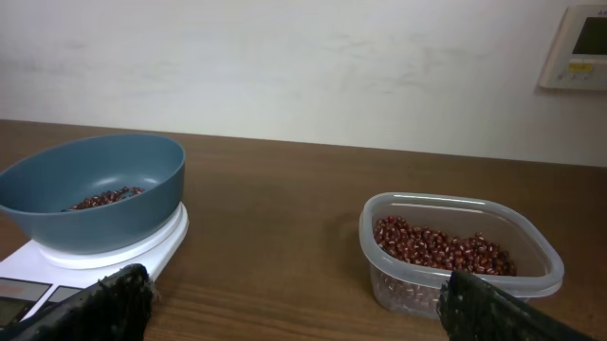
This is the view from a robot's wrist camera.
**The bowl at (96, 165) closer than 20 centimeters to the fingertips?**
no

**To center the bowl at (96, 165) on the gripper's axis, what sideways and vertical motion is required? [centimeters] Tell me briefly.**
Move the gripper 25 centimeters left and 8 centimeters down.

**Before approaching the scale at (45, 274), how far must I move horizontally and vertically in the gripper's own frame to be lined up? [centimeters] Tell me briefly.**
You'd move 24 centimeters left and 14 centimeters down.

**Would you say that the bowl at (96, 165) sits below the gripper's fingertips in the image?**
No.

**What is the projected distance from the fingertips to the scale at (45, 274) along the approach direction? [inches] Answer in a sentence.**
Only counting the approach direction, the scale at (45, 274) is forward of the fingertip plane by 6 inches.

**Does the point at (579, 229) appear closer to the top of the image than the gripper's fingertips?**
Yes.

